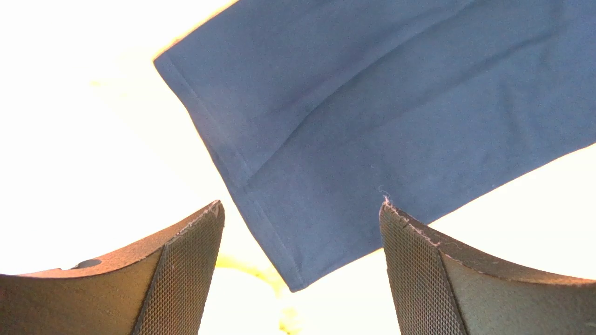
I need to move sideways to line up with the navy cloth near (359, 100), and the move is 5.8 centimeters to the right.
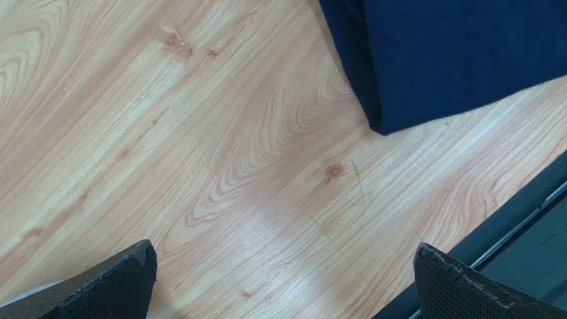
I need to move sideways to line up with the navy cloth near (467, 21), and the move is 14.3 centimeters to the right.
